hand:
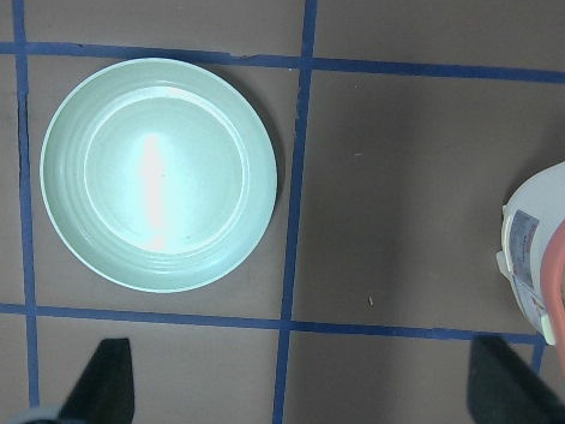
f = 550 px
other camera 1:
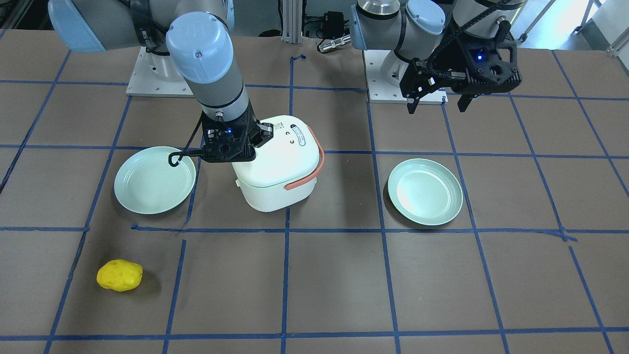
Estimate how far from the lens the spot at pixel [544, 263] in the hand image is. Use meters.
0.351 metres, roughly.
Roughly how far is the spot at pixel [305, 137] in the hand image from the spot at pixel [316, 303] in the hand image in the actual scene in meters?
It comes to 0.151 metres.
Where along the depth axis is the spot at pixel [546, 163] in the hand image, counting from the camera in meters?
The spot at pixel [546, 163] in the hand image sits about 0.494 metres away.
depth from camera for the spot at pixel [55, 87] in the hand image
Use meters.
I'd estimate 0.471 metres.
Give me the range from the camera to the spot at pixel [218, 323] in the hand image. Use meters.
I'd estimate 0.511 metres.
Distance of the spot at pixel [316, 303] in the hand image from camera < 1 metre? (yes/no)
Yes
